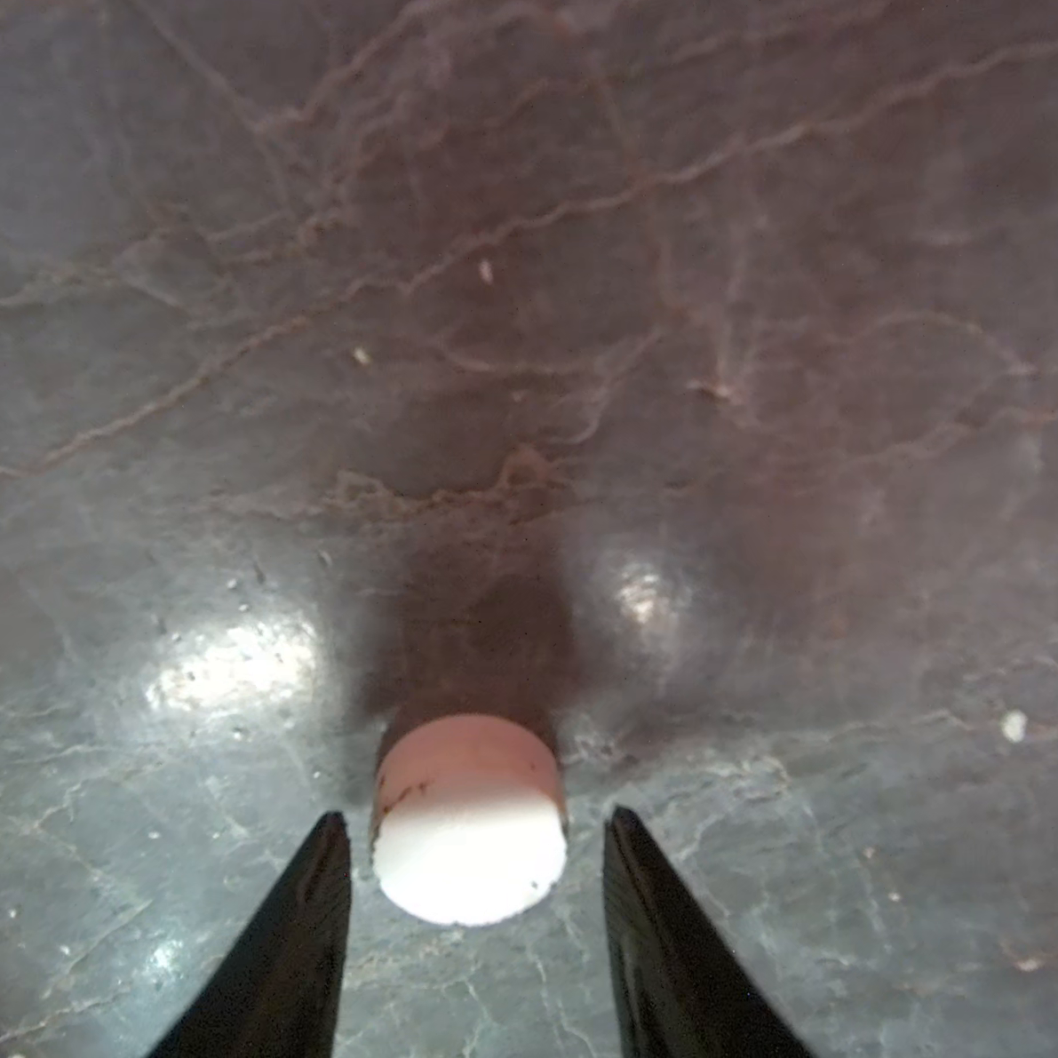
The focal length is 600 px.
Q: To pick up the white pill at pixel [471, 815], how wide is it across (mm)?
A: 29 mm.
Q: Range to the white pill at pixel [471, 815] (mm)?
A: 91 mm.
